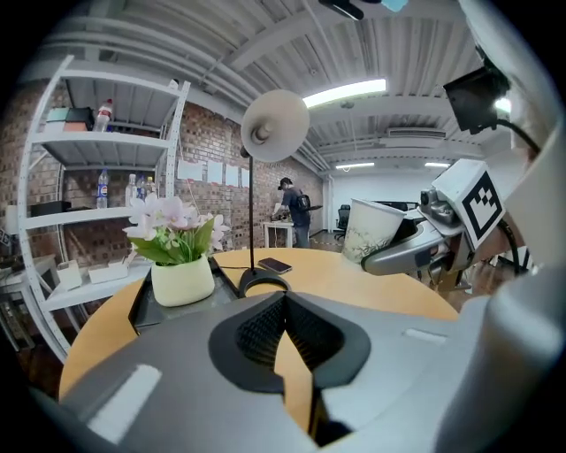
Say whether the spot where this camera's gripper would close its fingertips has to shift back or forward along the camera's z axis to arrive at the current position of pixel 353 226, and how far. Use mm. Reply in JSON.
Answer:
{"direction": "forward", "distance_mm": 36}

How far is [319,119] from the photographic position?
6.838 feet

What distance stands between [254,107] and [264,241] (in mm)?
2280

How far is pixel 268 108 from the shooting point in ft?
0.69

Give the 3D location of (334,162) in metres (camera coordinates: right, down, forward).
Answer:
(1.941, -2.315, 4.379)

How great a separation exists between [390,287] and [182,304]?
1.766ft

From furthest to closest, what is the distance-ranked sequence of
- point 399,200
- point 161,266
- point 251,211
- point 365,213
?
point 399,200
point 251,211
point 161,266
point 365,213

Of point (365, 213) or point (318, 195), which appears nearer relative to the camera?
point (365, 213)

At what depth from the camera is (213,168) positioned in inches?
58.66

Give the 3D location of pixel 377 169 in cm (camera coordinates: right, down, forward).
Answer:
(315.4, -186.2, 363.2)

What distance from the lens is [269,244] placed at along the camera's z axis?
8.071ft

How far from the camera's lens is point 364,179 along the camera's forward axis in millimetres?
4014

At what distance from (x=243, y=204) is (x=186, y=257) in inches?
71.55

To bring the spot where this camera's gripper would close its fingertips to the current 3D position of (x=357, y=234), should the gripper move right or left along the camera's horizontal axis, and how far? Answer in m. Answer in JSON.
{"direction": "right", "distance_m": 0.081}

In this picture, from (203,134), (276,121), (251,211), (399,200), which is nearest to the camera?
(276,121)

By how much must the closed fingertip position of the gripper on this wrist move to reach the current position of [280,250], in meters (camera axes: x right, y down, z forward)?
(-0.011, 0.090, 0.643)

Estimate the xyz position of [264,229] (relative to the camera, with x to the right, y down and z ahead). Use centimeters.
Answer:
(-29.2, 6.6, 233.8)

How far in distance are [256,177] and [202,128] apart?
108.3 cm

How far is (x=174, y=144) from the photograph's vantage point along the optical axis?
0.63 m

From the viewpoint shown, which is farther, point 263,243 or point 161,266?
point 263,243

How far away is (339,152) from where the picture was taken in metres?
3.27

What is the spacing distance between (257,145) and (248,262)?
0.47 meters

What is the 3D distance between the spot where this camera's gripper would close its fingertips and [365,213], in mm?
107

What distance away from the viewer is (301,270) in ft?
1.62

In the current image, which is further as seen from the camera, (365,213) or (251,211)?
(251,211)

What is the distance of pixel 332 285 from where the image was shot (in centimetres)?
37.7

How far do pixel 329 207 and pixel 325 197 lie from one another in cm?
43.9
